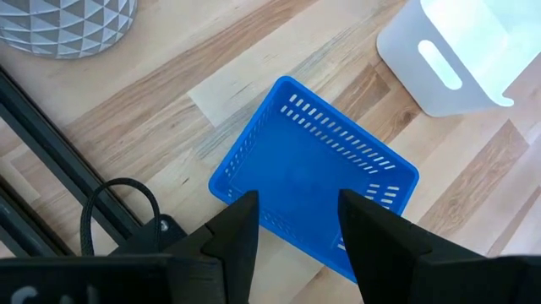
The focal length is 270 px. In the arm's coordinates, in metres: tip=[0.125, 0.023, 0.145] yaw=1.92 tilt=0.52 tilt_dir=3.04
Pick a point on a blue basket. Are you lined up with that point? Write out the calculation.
Blue basket: pixel (303, 154)
Spot straight below the gripper: (243, 193)
Offset right in the image ≈ 0.060 m
Offset up in the image ≈ 0.038 m
Image right, in the arm's axes = (cos(yaw), sin(yaw)) = (cos(1.92), sin(1.92)) = (-0.342, 0.940)
Image up, in the arm's axes = (-sin(yaw), cos(yaw)) = (-0.940, -0.342)
Move = offset right × image right + offset up × image up = 0.060 × (-0.342, 0.940) + 0.038 × (-0.940, -0.342) = (-0.056, 0.043) m
Target = tip + move = (0.125, 0.023) + (-0.056, 0.043) = (0.069, 0.066) m
Length of the move = √((-0.056)² + 0.043²) = 0.071 m
Lined up (within 0.02 m)? 0.071 ≥ 0.02, so no
